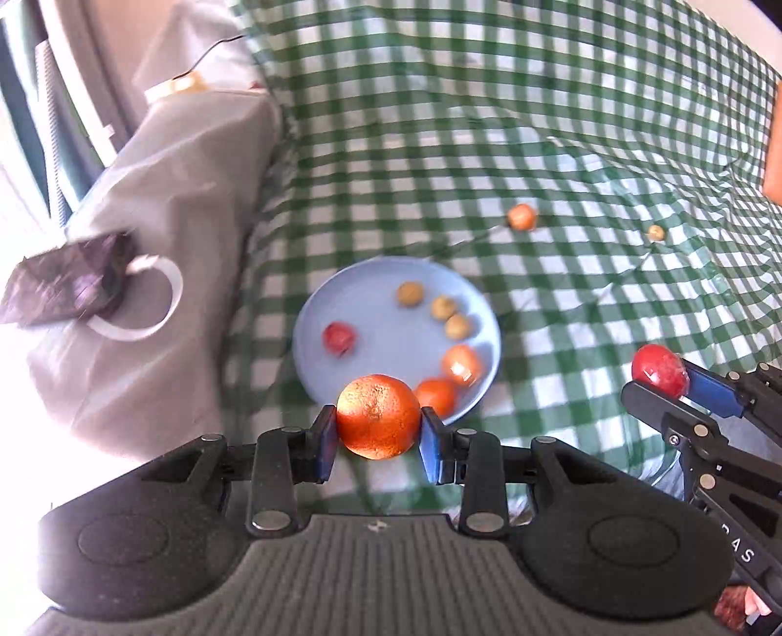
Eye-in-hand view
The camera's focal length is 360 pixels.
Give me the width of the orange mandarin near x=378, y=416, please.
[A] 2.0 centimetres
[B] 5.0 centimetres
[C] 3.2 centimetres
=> [C]
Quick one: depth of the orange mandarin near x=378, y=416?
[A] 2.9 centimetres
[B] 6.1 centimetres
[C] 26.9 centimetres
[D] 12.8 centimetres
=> [D]
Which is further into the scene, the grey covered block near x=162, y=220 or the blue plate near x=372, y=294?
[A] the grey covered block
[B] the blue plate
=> [B]
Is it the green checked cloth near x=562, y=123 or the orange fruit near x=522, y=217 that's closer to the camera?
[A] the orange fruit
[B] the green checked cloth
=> [A]
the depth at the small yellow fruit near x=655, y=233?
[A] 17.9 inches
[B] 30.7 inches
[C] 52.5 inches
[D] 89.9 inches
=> [A]
